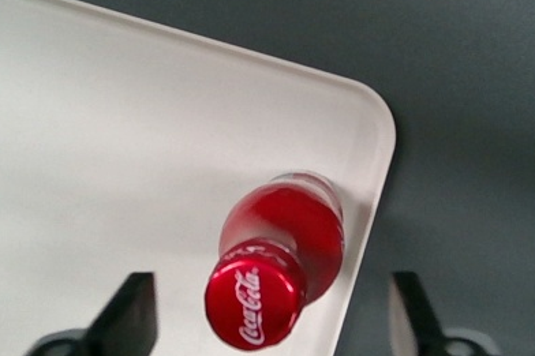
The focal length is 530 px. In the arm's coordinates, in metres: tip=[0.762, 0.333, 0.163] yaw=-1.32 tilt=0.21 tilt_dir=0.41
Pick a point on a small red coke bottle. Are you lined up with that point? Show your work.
Small red coke bottle: pixel (261, 307)
Going straight down, the gripper lands at: (266, 291)
Offset right in the picture: about -0.001 m
Offset up in the picture: about -0.003 m
Picture right, in the arm's axes = (cos(yaw), sin(yaw)) = (cos(-1.32), sin(-1.32)) = (0.248, -0.969)
Picture up, in the arm's axes = (-sin(yaw), cos(yaw)) = (0.969, 0.248)
Move = offset right * picture right + offset up * picture up = -0.001 * (0.248, -0.969) + (-0.003) * (0.969, 0.248) = (-0.003, 0.000) m
New position = tip + move = (0.762, 0.333) + (-0.003, 0.000) = (0.759, 0.333) m
Length of the move = sqrt((-0.003)^2 + 0.000^2) = 0.003 m
Lined up (within 0.02 m)? 0.003 < 0.02, so yes
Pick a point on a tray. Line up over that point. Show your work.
Tray: pixel (55, 145)
Going straight down, the gripper lands at: (266, 291)
Offset right in the picture: about -0.153 m
Offset up in the picture: about 0.046 m
Picture right, in the arm's axes = (cos(yaw), sin(yaw)) = (cos(-1.32), sin(-1.32)) = (0.248, -0.969)
Picture up, in the arm's axes = (-sin(yaw), cos(yaw)) = (0.969, 0.248)
Move = offset right * picture right + offset up * picture up = -0.153 * (0.248, -0.969) + 0.046 * (0.969, 0.248) = (0.007, 0.160) m
New position = tip + move = (0.762, 0.333) + (0.007, 0.160) = (0.769, 0.493) m
Length of the move = sqrt(0.007^2 + 0.160^2) = 0.160 m
Lined up before moving (within 0.02 m)? 0.160 >= 0.02, so no
